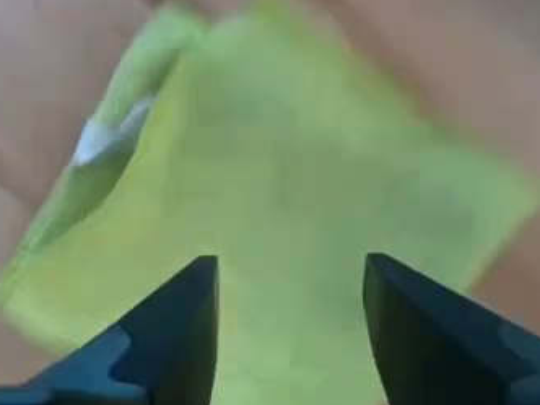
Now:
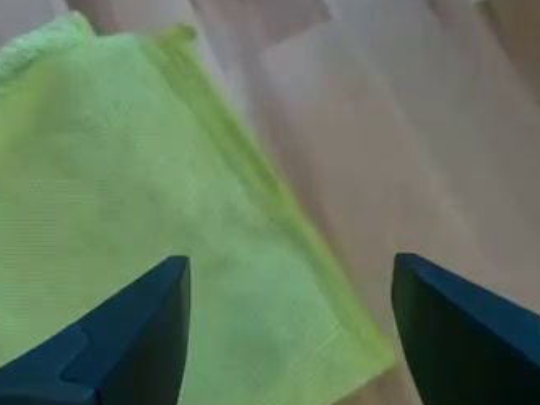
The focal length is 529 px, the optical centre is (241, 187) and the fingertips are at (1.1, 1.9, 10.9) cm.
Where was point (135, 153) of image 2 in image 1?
[291, 117]
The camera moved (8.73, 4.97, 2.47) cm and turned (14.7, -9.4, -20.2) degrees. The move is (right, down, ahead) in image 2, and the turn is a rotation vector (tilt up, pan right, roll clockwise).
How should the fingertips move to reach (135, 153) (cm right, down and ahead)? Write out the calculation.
In image 1: (291, 117)
Lens distortion: small
Corrected for the turn = (291, 117) rotated by (-14.7, 9.4, 20.2) degrees = (378, 289)
Parallax in x = 378 - 135 = 243 px
Pixels from centre = 378 - 241 = 137 px
Depth = (focal length * move right - pixels from centre * move ahead) / parallax = (529 * 8.73 - 137 * 2.47) / 243 = (4618.17 - 338.39) / 243 = 4279.78 / 243 = 17.6 cm
Right of the camera = (x - centre x) * depth / focal length = (135 - 241) * 17.6 / 529 = -3.5 cm
Down from the camera = (y - centre y) * depth / focal length = (153 - 187) * 17.6 / 529 = -1.1 cm
Offset = (right, down, depth) - fingertips = (-3.5, -1.1, 17.6) - (1.1, 1.9, 10.9) = (-4.6, -3.0, 6.7) cm
Between the fingers? no
